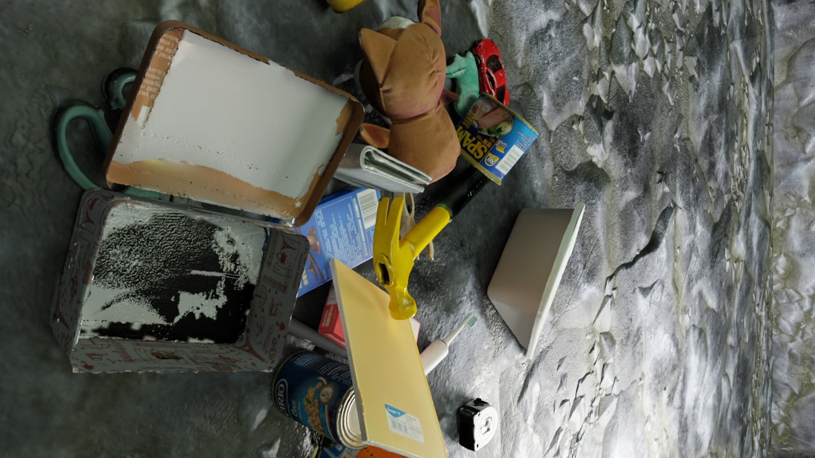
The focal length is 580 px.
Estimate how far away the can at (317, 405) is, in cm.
61.2
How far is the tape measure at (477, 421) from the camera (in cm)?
89.0
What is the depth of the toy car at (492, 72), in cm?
83.6
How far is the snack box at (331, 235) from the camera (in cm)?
64.3
